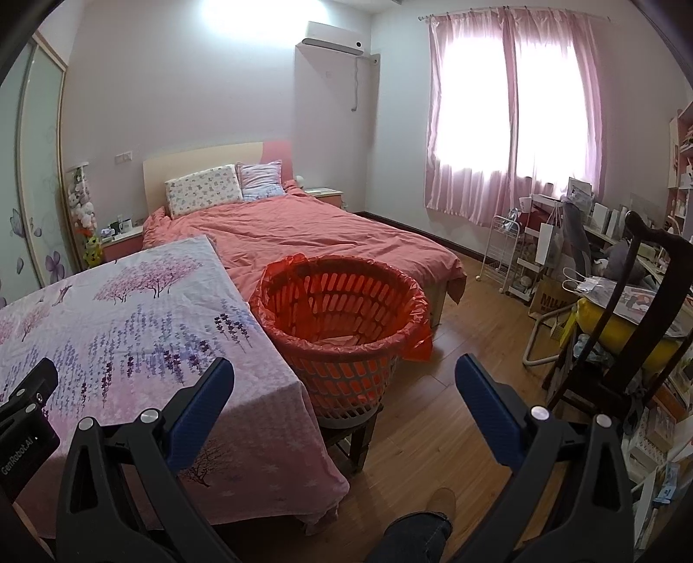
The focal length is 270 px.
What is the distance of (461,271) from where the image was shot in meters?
1.27

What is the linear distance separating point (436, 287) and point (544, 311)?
911 millimetres

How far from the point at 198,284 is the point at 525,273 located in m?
2.17

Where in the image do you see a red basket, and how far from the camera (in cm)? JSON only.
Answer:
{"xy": [347, 321], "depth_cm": 57.9}

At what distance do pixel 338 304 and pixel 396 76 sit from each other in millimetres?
3117

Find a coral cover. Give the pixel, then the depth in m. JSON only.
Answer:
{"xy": [311, 238], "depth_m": 1.342}

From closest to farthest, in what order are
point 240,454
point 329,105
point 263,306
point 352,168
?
1. point 240,454
2. point 263,306
3. point 329,105
4. point 352,168

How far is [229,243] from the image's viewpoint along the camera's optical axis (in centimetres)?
130.5

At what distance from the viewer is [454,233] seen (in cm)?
255.2

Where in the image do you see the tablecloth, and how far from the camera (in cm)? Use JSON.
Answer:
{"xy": [129, 329], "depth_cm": 29.1}

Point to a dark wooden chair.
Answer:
(641, 303)

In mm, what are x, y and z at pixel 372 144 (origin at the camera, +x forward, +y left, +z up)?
(3026, -325, 1727)

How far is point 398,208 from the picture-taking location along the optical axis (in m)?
3.04

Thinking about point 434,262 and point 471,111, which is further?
point 471,111

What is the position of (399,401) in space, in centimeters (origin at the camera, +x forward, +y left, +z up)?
(102.3, -22.0, -49.5)

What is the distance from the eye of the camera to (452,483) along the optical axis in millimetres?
670

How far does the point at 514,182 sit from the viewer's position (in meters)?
1.79

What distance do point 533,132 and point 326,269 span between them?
2.17 m

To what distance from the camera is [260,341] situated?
29.8 cm

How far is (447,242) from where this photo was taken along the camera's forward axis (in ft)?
8.69

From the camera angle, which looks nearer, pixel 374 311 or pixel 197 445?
pixel 197 445
